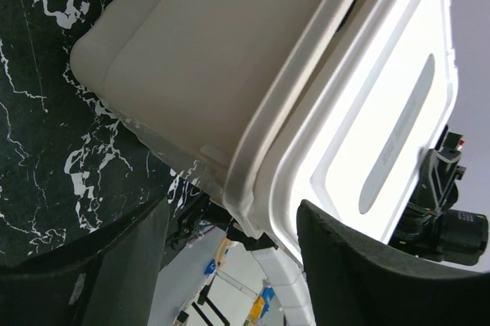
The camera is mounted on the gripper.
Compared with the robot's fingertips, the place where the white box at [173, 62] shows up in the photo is higher.
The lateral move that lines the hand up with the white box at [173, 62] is 3 centimetres left.
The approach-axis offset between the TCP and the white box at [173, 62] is 6 centimetres.
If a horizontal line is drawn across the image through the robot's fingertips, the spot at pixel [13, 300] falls below it.
